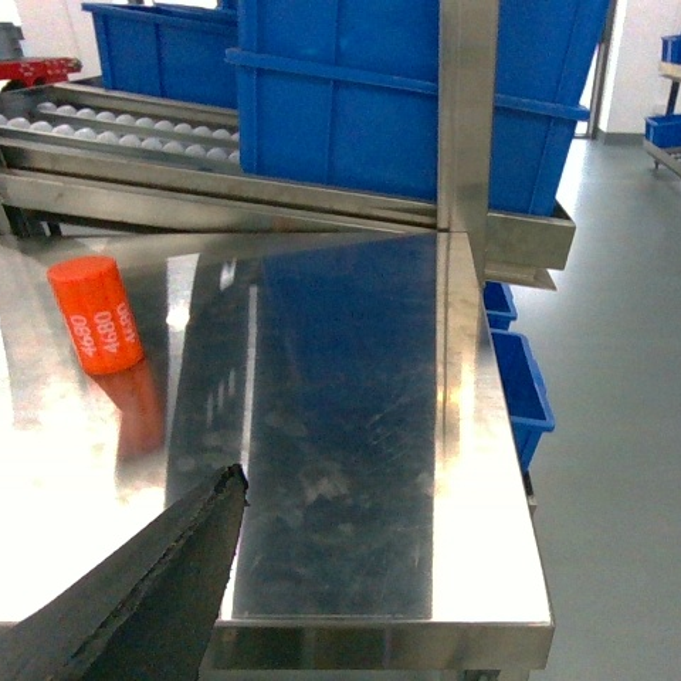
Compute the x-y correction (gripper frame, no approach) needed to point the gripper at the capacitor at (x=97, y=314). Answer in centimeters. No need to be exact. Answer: left by 26 centimeters, then down by 12 centimeters
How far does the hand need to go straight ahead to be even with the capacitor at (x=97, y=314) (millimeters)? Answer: 302 millimeters
